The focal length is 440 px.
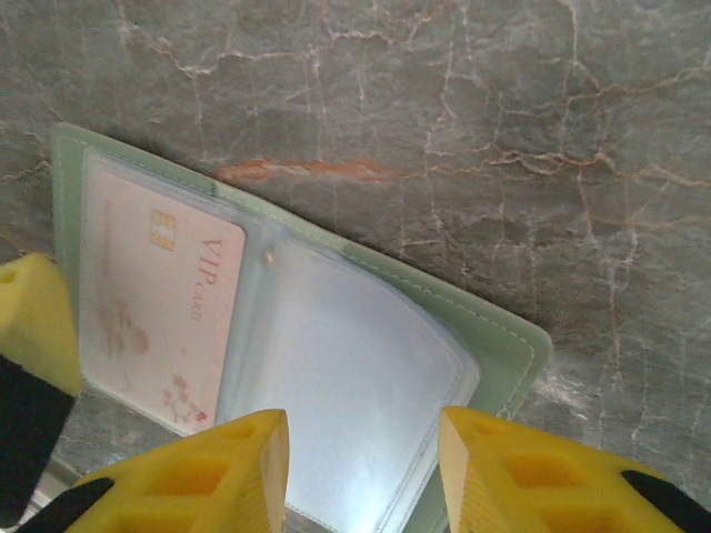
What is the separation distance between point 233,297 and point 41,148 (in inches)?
3.71

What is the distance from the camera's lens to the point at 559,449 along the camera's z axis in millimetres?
70

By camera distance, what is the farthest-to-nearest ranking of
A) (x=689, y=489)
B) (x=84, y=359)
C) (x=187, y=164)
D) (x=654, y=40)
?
1. (x=84, y=359)
2. (x=187, y=164)
3. (x=689, y=489)
4. (x=654, y=40)

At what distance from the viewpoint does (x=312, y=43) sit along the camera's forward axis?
4.24 inches

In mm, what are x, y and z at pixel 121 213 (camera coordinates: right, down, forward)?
(-75, -15, 135)

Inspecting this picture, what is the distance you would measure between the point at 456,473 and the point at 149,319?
11.5cm

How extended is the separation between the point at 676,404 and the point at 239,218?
120mm

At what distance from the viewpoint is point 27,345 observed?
4.12 inches

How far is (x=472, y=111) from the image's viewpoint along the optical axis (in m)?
0.099

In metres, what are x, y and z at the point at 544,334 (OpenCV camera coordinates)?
(0.046, 0.018, 0.108)

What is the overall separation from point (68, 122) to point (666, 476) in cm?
20.6

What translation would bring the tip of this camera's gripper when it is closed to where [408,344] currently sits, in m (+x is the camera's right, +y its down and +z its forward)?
(0.013, -0.012, 0.029)

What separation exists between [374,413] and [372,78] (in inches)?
3.72

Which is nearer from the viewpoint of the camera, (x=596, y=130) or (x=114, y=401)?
(x=596, y=130)

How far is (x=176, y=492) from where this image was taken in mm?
71

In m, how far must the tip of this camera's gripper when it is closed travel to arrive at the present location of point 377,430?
0.043

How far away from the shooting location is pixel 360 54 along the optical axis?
10.4 cm

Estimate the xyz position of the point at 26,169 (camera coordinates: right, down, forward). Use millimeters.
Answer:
(-124, -35, 160)

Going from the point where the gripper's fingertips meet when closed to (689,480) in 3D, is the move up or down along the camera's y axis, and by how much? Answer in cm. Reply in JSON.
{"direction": "down", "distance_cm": 1.8}

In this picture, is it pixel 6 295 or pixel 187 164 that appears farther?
pixel 187 164

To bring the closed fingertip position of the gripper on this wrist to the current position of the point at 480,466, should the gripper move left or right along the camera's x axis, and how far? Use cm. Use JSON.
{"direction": "right", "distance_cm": 1.8}

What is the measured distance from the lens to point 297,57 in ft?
0.361

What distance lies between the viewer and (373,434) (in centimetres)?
13.4

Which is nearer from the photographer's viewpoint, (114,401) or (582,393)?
(582,393)

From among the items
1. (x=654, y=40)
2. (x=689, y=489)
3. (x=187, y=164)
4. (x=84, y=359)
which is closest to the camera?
(x=654, y=40)

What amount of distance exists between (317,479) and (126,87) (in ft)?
0.467

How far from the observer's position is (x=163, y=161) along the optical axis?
0.129m
